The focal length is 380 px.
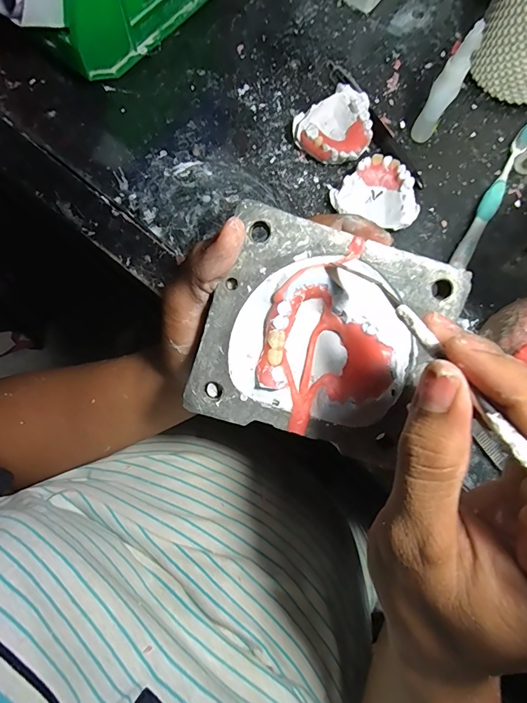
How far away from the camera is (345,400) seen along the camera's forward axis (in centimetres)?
20.9

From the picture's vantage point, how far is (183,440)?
0.32 meters

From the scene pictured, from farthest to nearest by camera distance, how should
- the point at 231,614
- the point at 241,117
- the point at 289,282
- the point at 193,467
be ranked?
the point at 241,117, the point at 193,467, the point at 231,614, the point at 289,282

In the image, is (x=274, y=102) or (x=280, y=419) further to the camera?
(x=274, y=102)

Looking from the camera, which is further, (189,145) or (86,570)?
(189,145)

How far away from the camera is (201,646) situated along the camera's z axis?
0.23 metres

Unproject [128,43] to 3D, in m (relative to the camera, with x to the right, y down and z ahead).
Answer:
(-0.115, -0.262, 0.326)

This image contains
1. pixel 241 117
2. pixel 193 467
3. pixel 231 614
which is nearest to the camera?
pixel 231 614

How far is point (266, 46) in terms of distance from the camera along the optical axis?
0.35 m

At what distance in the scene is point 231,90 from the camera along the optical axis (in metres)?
0.34

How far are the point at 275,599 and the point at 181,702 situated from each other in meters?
0.08

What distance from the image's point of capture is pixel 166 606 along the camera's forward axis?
0.780 ft

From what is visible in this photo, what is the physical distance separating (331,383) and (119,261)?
20.0 centimetres

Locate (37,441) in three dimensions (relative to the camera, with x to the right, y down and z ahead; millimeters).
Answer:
(-181, 72, 308)

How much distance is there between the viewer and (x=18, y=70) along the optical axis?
1.085 feet

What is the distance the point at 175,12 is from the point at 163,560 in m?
0.45

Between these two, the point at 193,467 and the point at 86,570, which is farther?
the point at 193,467

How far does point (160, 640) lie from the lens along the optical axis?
0.21 meters

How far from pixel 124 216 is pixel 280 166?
0.450 feet

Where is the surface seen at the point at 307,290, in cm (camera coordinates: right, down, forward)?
(2.3, -3.2, 20.2)

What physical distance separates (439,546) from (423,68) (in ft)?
1.34

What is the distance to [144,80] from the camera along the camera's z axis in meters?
0.34

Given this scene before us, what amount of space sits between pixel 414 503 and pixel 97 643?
0.18 m
